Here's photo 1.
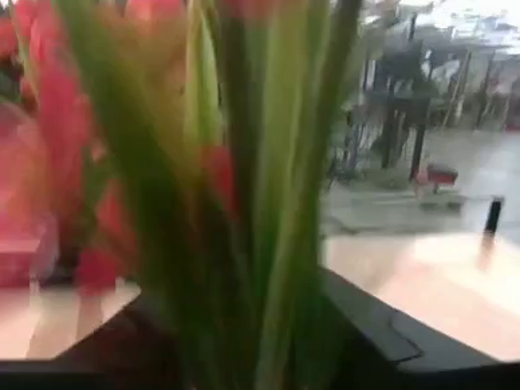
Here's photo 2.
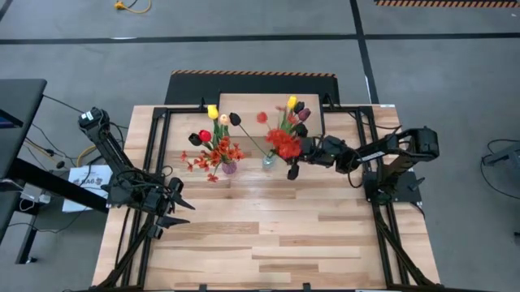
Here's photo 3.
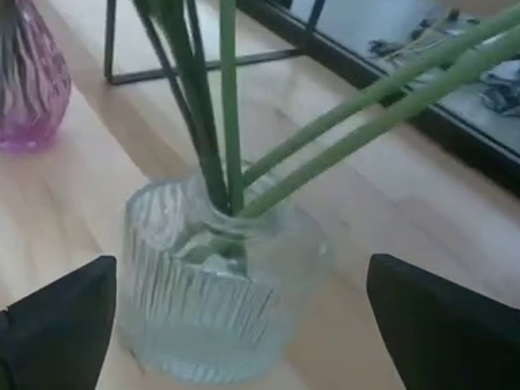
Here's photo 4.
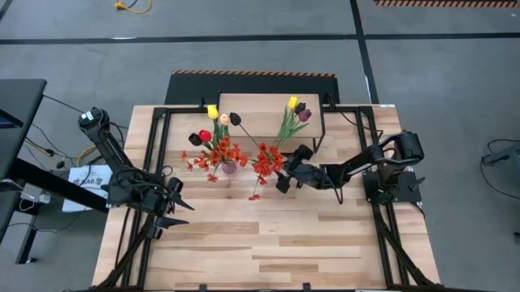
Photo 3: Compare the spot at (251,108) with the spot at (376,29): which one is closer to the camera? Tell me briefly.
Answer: The spot at (251,108) sits closer.
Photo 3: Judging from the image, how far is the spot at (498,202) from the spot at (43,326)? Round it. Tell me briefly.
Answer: Approximately 0.32 metres.
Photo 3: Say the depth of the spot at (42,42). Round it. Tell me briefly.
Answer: Close to 0.21 metres.
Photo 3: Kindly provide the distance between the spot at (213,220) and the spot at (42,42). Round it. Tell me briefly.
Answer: The distance is about 0.15 metres.
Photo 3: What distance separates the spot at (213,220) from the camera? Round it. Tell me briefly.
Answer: 0.13 metres, roughly.
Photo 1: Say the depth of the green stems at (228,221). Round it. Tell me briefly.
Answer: Estimated at 0.08 metres.
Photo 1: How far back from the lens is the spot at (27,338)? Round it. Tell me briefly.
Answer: About 0.42 metres.
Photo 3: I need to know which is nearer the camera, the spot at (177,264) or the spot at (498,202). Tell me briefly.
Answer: The spot at (177,264) is in front.
